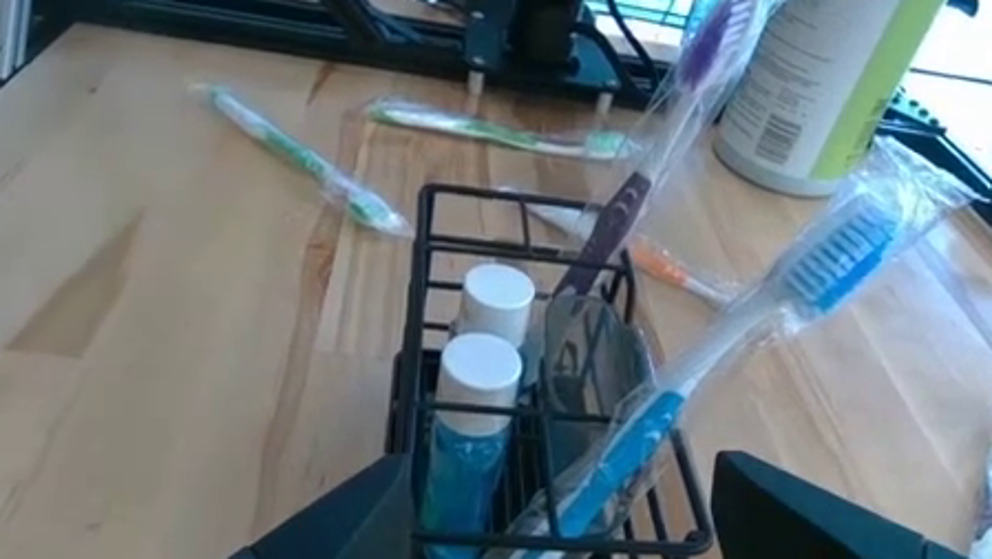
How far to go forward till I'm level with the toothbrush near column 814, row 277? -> ~2.1 inches
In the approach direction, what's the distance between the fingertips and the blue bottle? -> ~3.6 inches
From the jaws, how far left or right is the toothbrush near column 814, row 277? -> 2.2 inches right
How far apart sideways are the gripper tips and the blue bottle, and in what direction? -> 0.7 inches left
